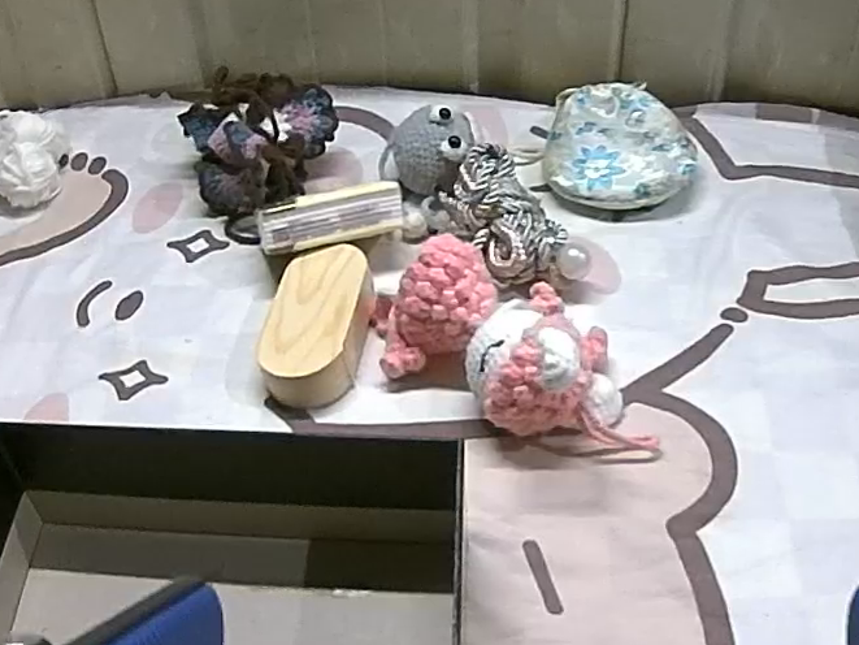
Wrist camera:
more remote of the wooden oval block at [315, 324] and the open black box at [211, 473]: wooden oval block
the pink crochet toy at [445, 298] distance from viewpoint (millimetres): 425
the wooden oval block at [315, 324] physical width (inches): 1.9
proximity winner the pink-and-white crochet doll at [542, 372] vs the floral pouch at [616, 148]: pink-and-white crochet doll
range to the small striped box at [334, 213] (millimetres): 474
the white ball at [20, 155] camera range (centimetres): 51.1
